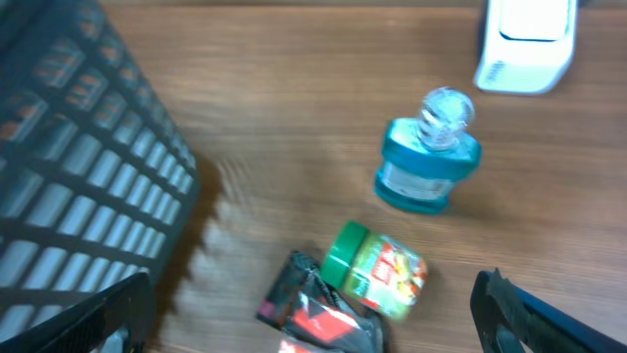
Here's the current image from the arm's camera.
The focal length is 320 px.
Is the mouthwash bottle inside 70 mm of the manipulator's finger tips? No.
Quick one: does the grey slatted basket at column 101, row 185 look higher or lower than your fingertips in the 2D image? Higher.
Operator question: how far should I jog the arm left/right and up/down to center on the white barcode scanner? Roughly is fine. 246 mm right, 64 mm up.
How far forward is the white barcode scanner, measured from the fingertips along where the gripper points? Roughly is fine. 329 mm.
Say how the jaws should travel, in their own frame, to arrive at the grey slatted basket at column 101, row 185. 152 mm left, 33 mm down, 129 mm forward.
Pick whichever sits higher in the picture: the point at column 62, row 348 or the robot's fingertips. The robot's fingertips.
